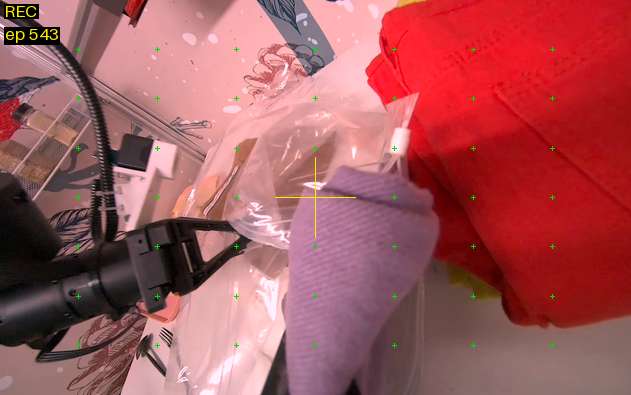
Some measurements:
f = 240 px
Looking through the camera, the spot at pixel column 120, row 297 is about 198mm away.
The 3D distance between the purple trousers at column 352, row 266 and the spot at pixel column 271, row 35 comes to 665mm.
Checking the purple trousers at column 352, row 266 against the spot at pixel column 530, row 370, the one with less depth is the purple trousers at column 352, row 266.
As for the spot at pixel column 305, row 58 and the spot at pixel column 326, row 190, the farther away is the spot at pixel column 305, row 58.
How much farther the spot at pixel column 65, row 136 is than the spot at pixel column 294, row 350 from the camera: 506mm.
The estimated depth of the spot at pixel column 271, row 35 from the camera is 589mm.
